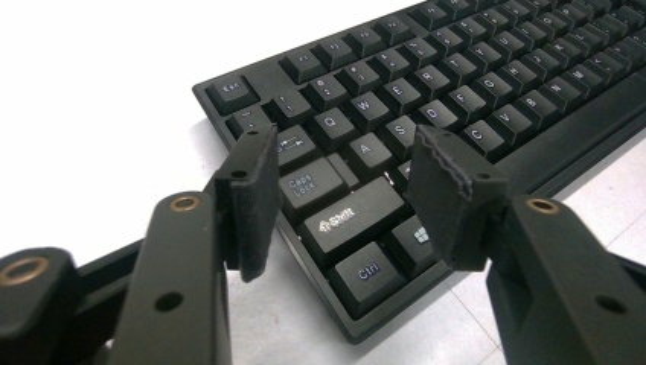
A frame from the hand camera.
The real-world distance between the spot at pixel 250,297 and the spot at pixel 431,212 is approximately 2.8 inches.
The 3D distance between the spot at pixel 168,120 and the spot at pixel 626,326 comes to 6.8 inches.
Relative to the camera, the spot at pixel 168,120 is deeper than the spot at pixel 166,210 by 3.6 inches.
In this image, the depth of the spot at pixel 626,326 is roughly 1.8 inches.
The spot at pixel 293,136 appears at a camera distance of 5.3 inches.
